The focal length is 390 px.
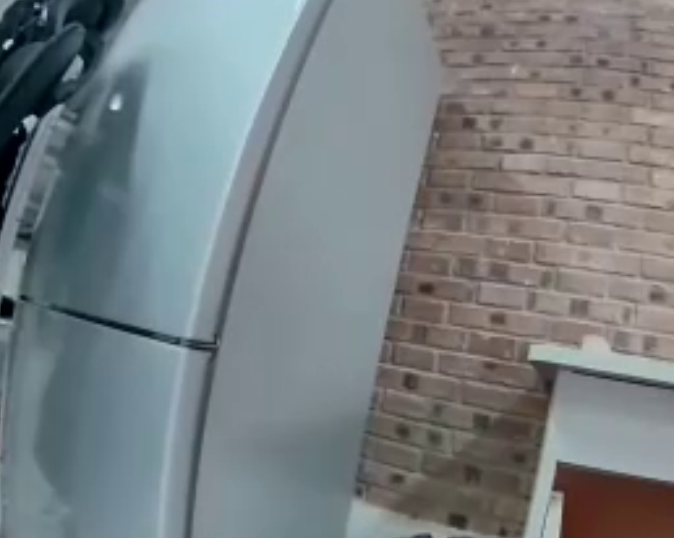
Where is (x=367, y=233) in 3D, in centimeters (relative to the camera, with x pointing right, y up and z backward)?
(5.4, 6.5, -73.6)

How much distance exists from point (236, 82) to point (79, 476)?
52.9 cm

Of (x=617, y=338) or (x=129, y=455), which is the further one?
(x=617, y=338)

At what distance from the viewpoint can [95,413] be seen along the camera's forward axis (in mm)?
451

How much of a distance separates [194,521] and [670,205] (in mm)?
1061

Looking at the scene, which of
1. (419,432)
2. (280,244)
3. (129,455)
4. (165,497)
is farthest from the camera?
(419,432)

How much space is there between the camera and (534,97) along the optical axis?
0.933m

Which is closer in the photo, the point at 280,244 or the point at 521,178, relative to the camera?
the point at 280,244

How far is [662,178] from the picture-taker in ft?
2.365

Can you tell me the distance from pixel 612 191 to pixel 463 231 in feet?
1.196

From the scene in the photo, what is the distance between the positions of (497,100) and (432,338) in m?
0.657

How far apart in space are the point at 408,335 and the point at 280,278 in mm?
459

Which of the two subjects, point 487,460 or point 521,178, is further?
point 521,178

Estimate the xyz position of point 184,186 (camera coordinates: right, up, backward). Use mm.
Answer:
(-178, 98, -472)

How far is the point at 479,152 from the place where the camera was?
95.8 cm

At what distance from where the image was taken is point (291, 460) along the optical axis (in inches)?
22.88

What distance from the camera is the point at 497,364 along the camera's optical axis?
783 millimetres

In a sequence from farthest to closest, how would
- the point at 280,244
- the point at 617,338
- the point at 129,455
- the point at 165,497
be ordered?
the point at 617,338 > the point at 280,244 > the point at 129,455 > the point at 165,497

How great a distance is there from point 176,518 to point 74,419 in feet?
0.677

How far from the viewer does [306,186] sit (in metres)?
0.566

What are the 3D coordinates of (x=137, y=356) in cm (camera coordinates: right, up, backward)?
(-22.7, -9.0, -43.2)

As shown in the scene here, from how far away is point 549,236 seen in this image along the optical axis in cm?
81.2

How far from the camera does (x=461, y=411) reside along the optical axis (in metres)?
0.791
